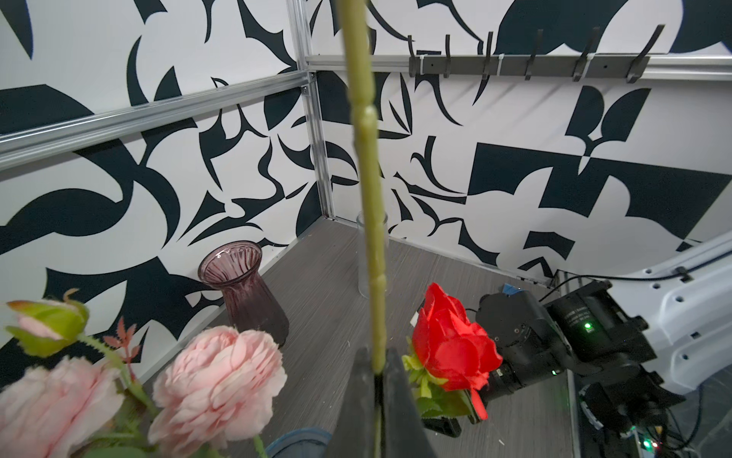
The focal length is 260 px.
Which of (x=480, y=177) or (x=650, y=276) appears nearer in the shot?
(x=650, y=276)

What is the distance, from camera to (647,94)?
0.44m

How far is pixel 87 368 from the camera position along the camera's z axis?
5.30 inches

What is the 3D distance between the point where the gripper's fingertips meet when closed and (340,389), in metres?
0.45

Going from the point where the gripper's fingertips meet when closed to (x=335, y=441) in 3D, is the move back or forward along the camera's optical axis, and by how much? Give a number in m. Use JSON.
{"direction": "back", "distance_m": 0.037}

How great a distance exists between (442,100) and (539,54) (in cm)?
19.5

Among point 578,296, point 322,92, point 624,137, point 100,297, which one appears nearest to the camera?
point 578,296

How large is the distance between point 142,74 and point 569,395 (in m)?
0.88

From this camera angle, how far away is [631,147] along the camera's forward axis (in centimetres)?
48.4

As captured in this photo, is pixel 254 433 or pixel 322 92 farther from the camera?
pixel 322 92

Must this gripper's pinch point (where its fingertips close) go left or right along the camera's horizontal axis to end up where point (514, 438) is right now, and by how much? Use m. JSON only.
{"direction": "right", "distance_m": 0.219}

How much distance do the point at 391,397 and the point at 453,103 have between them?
0.62 metres

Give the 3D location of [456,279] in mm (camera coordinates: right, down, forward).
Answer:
(208, 146, 662)

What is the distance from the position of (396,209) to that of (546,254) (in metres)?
0.42

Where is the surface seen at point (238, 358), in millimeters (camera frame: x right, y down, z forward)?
(-82, 78, 152)

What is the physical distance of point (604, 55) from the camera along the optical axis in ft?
1.40

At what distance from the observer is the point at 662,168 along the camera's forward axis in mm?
479

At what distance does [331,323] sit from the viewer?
57.3 cm

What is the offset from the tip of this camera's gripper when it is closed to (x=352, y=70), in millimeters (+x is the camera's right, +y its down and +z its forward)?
(-4, -78, -44)

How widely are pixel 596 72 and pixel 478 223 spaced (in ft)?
1.23

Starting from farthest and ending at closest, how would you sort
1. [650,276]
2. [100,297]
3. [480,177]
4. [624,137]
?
[480,177] → [624,137] → [100,297] → [650,276]

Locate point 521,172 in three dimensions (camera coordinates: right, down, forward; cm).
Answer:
(33.9, -10.0, 59.5)

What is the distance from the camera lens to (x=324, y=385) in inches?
18.63

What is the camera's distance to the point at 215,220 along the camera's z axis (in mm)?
592

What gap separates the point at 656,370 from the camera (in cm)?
30.1

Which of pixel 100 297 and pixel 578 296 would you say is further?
pixel 100 297

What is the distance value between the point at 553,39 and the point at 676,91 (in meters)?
0.21
